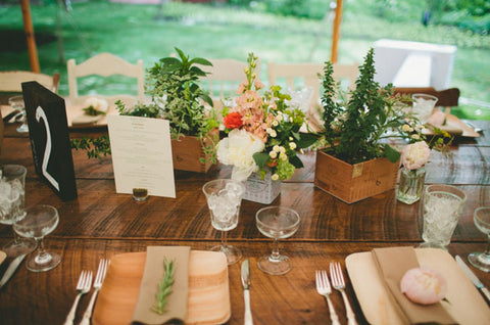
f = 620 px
The true width of the glass vase at (261, 188) is 0.07 m.
The z-distance from the camera to the rosemary sprig is 1.05 m.
To fit around the printed menu card, the fingers should spread 0.13 m.
Measured along its longest side, the wine glass at (225, 212) is about 0.16 m.
The estimated depth of the wooden crate planter at (354, 177) from the camera is 1.33 m.
The distance between the lens and the printed menu card is 1.32 m.
